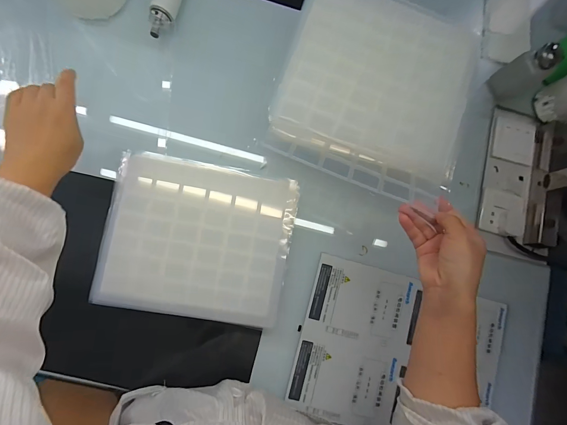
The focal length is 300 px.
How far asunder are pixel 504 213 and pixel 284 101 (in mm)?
483

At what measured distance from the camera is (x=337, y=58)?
18.22 inches

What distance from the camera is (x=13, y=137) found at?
0.347 metres

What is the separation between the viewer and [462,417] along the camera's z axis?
0.283m

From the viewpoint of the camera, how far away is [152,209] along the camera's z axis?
47.1 cm

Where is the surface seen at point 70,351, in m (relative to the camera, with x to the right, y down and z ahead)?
(-0.516, 0.339, 0.710)

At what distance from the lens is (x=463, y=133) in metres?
0.619

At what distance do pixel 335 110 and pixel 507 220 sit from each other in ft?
1.382

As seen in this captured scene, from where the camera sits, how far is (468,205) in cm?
59.0

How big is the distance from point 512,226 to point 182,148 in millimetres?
646

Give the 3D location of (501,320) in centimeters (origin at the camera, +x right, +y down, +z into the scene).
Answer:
(40.2, 20.0, 54.0)

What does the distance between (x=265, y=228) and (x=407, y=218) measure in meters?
0.214

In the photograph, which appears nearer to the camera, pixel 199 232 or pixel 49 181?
pixel 49 181

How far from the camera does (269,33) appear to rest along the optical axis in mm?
494

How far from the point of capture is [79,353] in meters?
0.718

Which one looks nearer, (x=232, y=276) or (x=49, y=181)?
(x=49, y=181)

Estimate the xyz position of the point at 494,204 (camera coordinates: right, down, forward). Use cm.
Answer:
(41.9, -1.5, 58.8)

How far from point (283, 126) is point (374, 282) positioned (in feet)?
1.027

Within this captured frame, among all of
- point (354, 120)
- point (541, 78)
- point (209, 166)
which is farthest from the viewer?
point (541, 78)

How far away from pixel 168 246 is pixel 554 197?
2.343 ft

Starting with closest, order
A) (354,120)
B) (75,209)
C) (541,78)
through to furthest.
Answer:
(354,120) < (541,78) < (75,209)

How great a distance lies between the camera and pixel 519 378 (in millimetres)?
521
